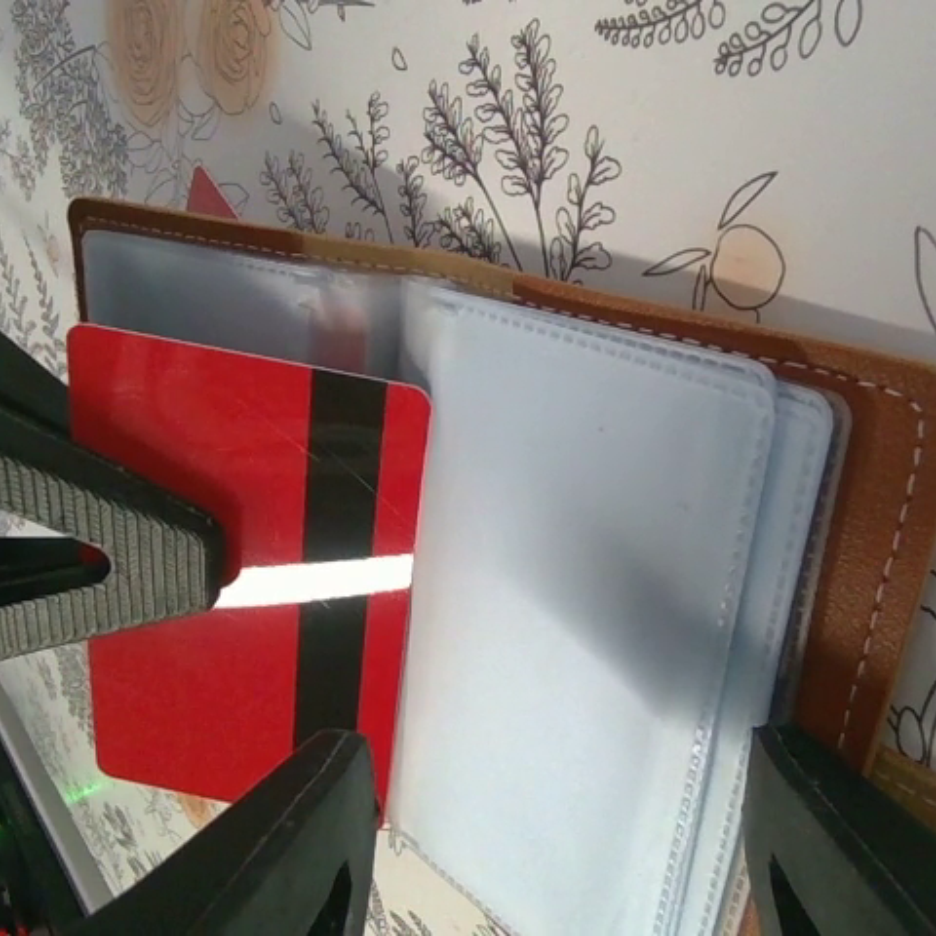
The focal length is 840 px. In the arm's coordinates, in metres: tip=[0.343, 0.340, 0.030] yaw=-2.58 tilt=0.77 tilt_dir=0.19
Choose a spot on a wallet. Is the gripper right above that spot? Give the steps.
Wallet: at (691, 468)
Where the gripper would land: (639, 733)
Error right in the picture: about 0.007 m
Error up in the picture: about 0.034 m
Picture right, in the arm's axes = (cos(yaw), sin(yaw)) = (cos(-2.58), sin(-2.58)) = (-0.846, -0.533)
Picture up, in the arm's axes = (-sin(yaw), cos(yaw)) = (0.533, -0.846)
Move = error right * picture right + error up * picture up = 0.007 * (-0.846, -0.533) + 0.034 * (0.533, -0.846) = (0.012, -0.032) m
Target = tip + move = (0.343, 0.340) + (0.012, -0.032) = (0.355, 0.308) m
Distance to move = sqrt(0.012^2 + (-0.032)^2) = 0.034 m
Lined up (within 0.02 m)? 0.034 >= 0.02, so no
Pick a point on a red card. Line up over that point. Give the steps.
Red card: at (283, 439)
Where the gripper would land: (639, 733)
Error right in the picture: about -0.055 m
Error up in the picture: about 0.033 m
Picture right, in the arm's axes = (cos(yaw), sin(yaw)) = (cos(-2.58), sin(-2.58)) = (-0.846, -0.533)
Picture up, in the arm's axes = (-sin(yaw), cos(yaw)) = (0.533, -0.846)
Move = error right * picture right + error up * picture up = -0.055 * (-0.846, -0.533) + 0.033 * (0.533, -0.846) = (0.064, 0.001) m
Target = tip + move = (0.343, 0.340) + (0.064, 0.001) = (0.407, 0.341) m
Distance to move = sqrt(0.064^2 + 0.001^2) = 0.064 m
Lined up already (within 0.02 m)? 0.064 >= 0.02, so no
